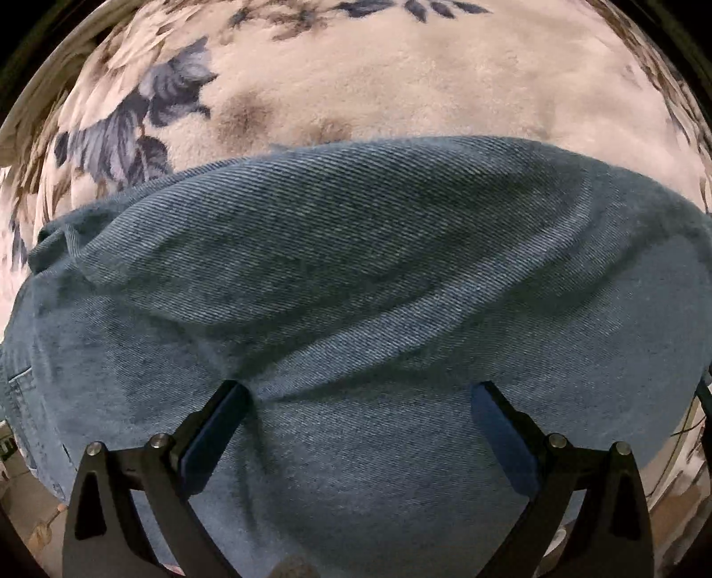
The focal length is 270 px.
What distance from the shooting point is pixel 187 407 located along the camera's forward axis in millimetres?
102

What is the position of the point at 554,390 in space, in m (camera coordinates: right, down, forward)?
(0.099, 0.045, 0.105)

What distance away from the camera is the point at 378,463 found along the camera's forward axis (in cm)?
10.8

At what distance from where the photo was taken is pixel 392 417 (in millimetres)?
107

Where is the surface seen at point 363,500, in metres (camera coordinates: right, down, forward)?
(0.003, 0.099, 0.108)

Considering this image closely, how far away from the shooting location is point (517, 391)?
106mm

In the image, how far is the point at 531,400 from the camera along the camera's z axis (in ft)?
0.346

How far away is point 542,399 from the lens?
106mm

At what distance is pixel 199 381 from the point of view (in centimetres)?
10.4

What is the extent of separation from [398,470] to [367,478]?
1.5 cm

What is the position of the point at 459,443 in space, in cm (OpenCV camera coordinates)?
(4.6, 6.5, 10.5)

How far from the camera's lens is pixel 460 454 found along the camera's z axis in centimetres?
10.5

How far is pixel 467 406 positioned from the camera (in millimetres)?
106
